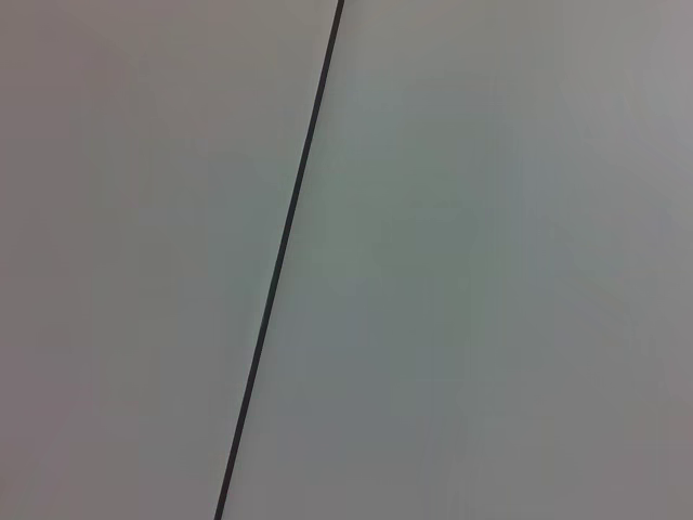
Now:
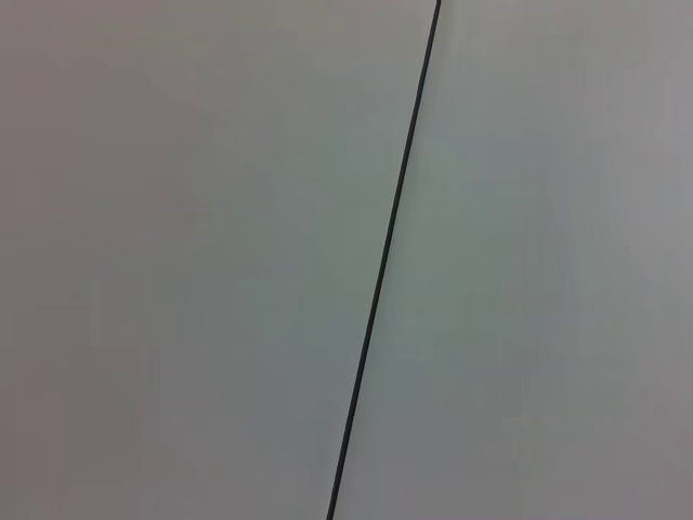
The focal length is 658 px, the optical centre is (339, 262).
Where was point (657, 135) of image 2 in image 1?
out of view
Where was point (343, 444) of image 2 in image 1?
[265, 311]
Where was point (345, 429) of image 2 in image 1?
[268, 296]
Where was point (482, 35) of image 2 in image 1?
out of view
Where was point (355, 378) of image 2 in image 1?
[280, 243]
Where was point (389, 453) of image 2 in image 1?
[313, 320]
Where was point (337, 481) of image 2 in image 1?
[258, 348]
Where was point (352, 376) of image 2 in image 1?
[276, 241]
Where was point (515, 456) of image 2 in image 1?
[445, 321]
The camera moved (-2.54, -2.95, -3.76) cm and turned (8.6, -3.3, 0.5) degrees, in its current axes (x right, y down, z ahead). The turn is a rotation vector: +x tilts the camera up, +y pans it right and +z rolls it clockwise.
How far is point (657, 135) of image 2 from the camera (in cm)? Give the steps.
Match in image 1: out of view, so can't triangulate
Depth by eye: about 51.3 cm
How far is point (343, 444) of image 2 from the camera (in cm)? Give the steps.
Match in image 1: (265, 311)
Lens distortion: small
With the camera's turn undone = (265, 311) rotated by (-8.6, 3.3, -0.5) degrees = (303, 412)
Disparity in x = 303 - 343 = -40 px
Pixels from centre = 303 - 339 = -36 px
Depth = (focal length * move right - pixels from centre * move ahead) / disparity = (658 * (-2.54) - (-36) * (-3.76)) / (-40) = (-1671.32 - 135.36) / (-40) = -1806.68 / (-40) = 45.2 cm
